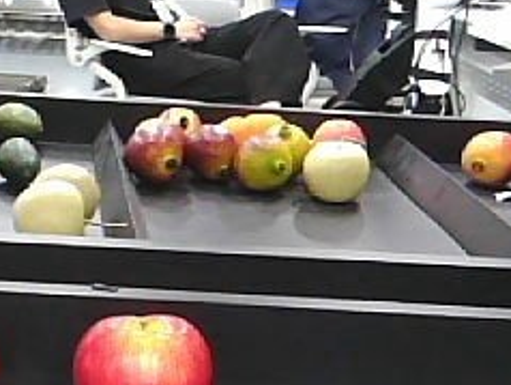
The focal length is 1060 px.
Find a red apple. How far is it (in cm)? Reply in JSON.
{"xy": [144, 368], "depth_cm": 70.8}
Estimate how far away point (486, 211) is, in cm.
118.9
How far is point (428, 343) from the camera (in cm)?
83.6
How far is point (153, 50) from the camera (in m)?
3.179
